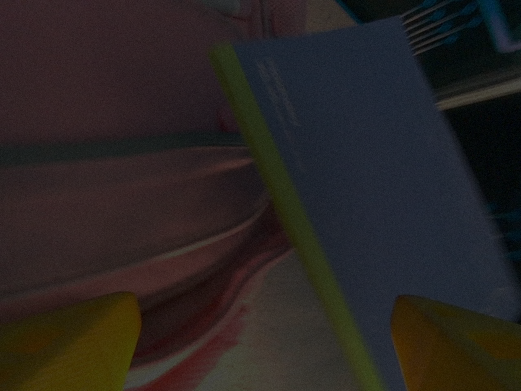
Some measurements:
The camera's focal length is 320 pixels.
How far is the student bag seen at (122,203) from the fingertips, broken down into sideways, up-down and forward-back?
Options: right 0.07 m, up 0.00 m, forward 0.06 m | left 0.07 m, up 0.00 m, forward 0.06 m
left 0.07 m, up 0.00 m, forward 0.06 m
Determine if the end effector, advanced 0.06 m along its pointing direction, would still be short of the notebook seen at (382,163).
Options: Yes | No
Yes
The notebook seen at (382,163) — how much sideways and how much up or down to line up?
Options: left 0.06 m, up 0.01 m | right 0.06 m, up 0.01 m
right 0.06 m, up 0.01 m
